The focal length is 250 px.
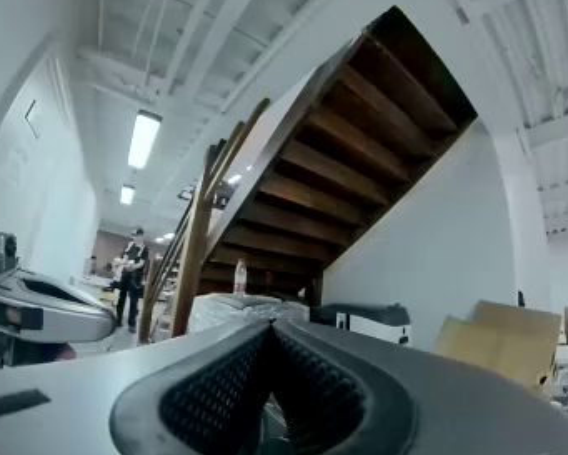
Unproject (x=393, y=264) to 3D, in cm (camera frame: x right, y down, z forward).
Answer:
(89.9, 31.6, 198.6)

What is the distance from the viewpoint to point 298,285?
2.675m

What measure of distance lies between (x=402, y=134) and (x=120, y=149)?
297.6 centimetres

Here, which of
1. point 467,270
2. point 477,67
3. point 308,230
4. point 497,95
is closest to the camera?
point 477,67

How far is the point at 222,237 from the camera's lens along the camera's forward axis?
5.956 ft

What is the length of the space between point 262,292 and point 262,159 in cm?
137.5

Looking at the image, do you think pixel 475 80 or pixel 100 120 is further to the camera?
pixel 100 120

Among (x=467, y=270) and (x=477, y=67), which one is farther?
(x=467, y=270)

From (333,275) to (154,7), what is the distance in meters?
2.543

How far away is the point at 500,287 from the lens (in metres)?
1.360

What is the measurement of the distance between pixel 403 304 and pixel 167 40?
2530 millimetres

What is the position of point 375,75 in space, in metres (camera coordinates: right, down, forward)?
(0.538, -0.863, 1.240)

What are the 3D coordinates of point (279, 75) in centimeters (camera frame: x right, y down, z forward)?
(-2.8, -86.4, 127.4)

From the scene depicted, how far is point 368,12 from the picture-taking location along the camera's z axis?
839mm

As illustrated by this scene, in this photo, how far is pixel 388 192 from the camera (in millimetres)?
2031

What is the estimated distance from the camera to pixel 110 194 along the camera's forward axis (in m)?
3.551

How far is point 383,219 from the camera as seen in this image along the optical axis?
210.6 cm

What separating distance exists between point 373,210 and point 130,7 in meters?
2.346

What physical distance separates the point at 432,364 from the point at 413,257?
204.4 cm

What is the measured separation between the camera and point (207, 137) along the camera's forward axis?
2.001 m

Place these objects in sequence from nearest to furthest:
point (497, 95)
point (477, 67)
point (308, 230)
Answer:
point (477, 67), point (497, 95), point (308, 230)

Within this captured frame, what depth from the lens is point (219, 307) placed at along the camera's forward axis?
1321mm
